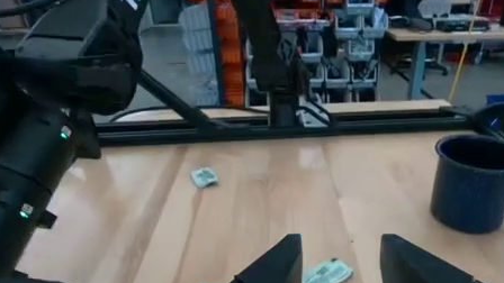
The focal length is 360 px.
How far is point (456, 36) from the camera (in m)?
2.15
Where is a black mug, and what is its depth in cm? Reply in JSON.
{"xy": [480, 172], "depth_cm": 38.8}
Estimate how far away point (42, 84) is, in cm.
22.8
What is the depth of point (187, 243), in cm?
42.0
